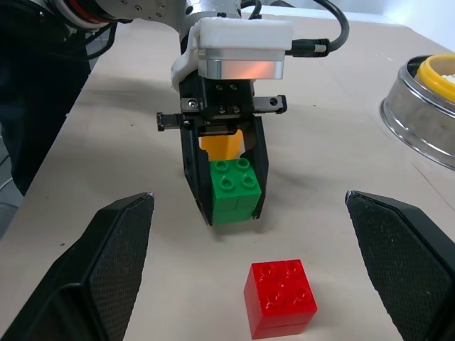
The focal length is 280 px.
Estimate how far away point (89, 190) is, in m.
0.23
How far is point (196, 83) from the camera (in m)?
0.19
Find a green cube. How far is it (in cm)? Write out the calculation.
Pixel: (236, 193)
Opposite edges: (234, 160), (237, 221)
Size in the image = sqrt((237 - 234)^2 + (221 - 160)^2) = 61 px
Real size ≈ 4.4 cm
Distance from the camera = focal length * real size / size in the image = 280 * 4.4 / 61 = 20.2 cm
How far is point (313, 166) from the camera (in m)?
0.28
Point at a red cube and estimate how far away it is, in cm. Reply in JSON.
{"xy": [280, 302], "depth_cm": 14.7}
